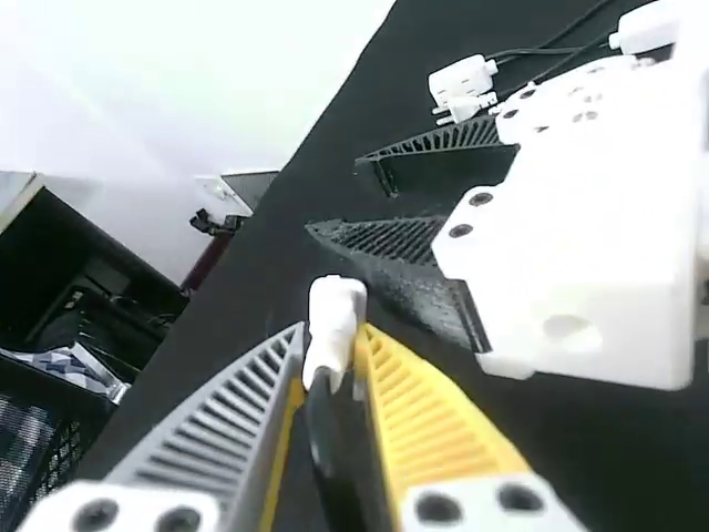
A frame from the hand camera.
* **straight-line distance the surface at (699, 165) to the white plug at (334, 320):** 3in
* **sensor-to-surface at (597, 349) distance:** 4in
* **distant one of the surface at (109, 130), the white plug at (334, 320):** the surface at (109, 130)
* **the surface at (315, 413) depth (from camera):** 4in
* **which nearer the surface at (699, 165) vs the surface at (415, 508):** the surface at (415, 508)
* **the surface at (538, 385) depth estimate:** 11in
